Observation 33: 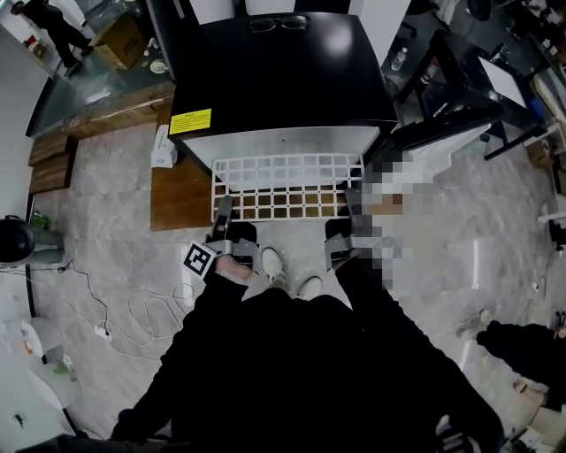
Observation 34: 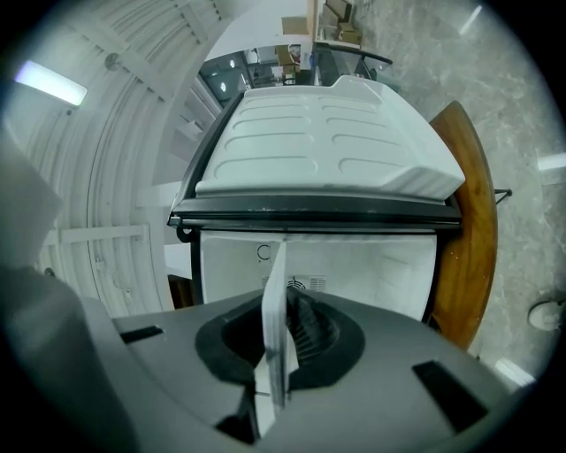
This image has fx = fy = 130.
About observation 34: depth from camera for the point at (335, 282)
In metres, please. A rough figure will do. 0.40 m.
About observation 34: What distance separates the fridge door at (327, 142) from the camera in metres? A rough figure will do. I'd say 0.18 m.
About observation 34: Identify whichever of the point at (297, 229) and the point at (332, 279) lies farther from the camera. The point at (332, 279) is further away.
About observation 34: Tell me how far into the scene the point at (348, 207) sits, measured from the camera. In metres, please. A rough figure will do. Maybe 0.14 m.
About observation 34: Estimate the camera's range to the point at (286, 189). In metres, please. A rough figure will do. Around 0.16 m.
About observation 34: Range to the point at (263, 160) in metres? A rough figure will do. 0.18 m from the camera.
